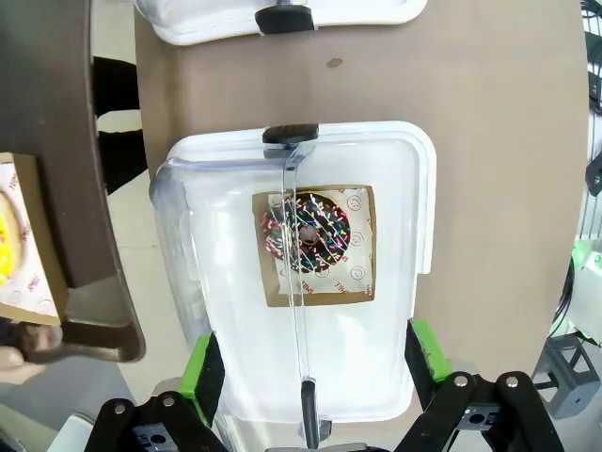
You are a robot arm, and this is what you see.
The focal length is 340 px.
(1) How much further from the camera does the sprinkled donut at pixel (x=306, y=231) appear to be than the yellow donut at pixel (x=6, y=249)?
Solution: approximately 181 mm
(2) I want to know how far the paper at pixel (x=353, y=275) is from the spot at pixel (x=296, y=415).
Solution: approximately 271 mm
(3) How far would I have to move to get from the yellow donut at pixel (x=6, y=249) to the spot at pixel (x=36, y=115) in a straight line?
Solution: approximately 102 mm
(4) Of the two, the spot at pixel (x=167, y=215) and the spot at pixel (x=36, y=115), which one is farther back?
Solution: the spot at pixel (x=167, y=215)
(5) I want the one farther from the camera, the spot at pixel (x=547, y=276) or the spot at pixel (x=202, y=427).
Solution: the spot at pixel (x=547, y=276)
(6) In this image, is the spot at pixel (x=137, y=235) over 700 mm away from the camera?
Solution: yes
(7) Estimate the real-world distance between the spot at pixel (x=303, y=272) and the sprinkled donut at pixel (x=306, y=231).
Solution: approximately 54 mm
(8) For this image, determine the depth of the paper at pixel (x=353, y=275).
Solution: approximately 415 mm
